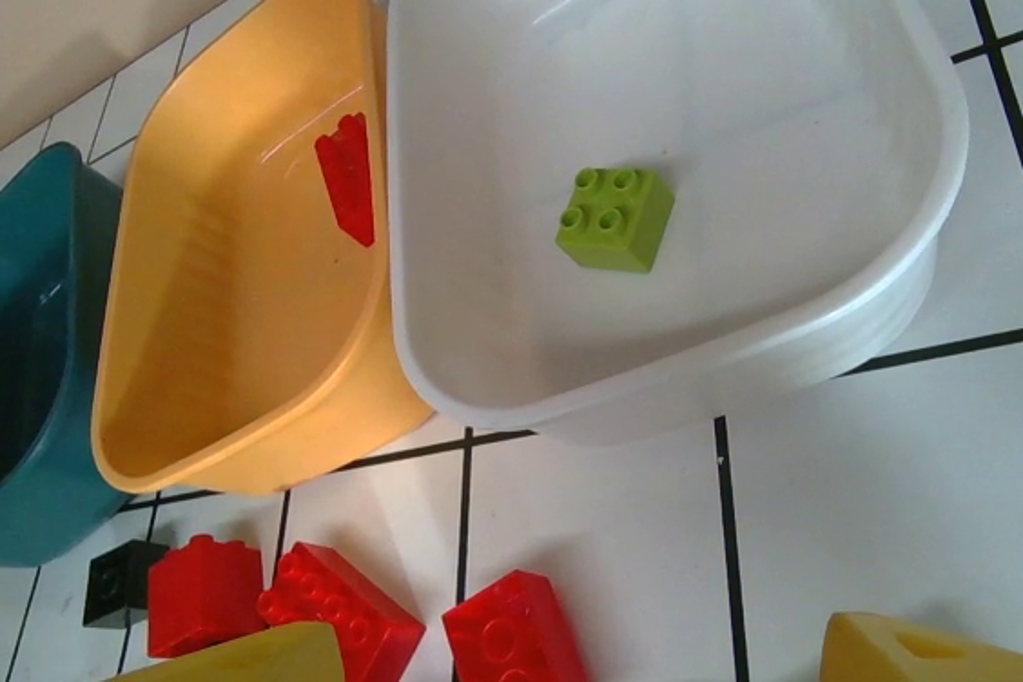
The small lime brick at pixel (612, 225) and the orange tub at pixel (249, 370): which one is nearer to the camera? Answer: small lime brick
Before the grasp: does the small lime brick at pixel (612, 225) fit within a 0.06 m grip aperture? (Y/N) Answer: Y.
